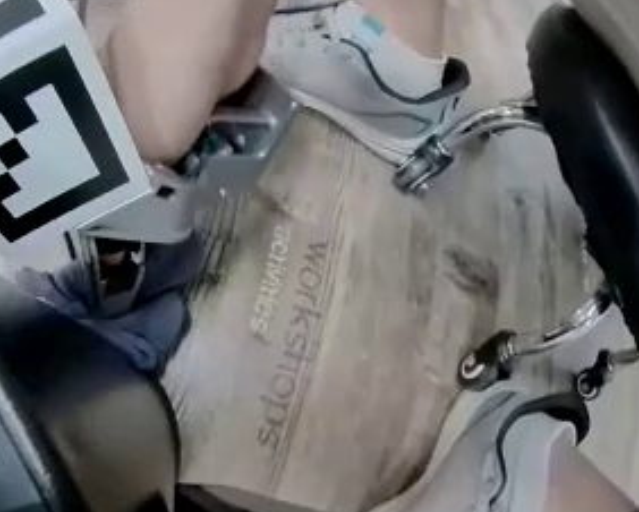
range to the surface at [96, 232] (centimeters):
11.3
viewer distance to the surface at [316, 286] (centimeters):
32.9
the surface at [96, 232] / the surface at [162, 282] distance (centimeters):
10.8
range to the surface at [162, 282] (centimeters):
21.5
the surface at [232, 388] vs the surface at [35, 243] nearer camera:
surface at [35, 243]
the surface at [184, 381] depth from viewpoint (centimeters):
25.4
measured depth of the surface at [350, 211] (centimeters):
37.1
